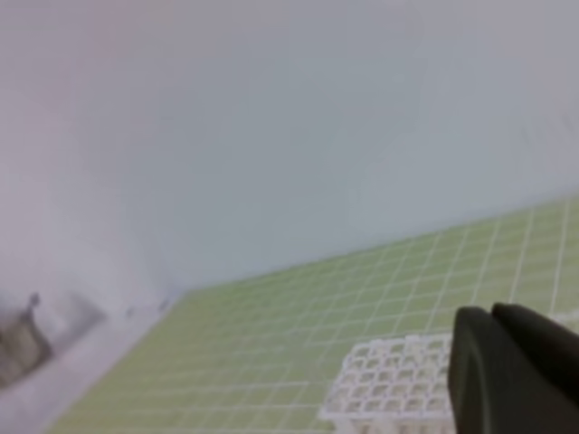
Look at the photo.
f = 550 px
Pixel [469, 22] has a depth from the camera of 71 centimetres.
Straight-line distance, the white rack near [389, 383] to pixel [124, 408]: 54 centimetres.
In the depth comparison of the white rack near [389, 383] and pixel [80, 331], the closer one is the white rack near [389, 383].
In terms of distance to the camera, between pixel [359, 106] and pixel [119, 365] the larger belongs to pixel [119, 365].
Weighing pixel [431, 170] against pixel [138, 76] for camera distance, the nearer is pixel [431, 170].
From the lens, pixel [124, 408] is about 89 centimetres away.
